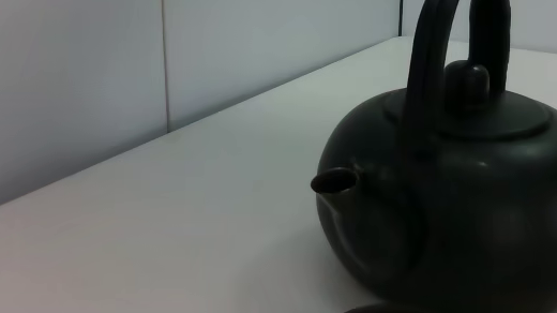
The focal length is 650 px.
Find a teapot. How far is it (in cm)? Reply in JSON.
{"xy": [453, 185], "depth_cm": 26.6}
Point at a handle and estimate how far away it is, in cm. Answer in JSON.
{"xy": [490, 12], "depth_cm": 32.0}
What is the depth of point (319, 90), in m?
0.64
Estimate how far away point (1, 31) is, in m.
0.41
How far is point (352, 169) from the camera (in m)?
0.29
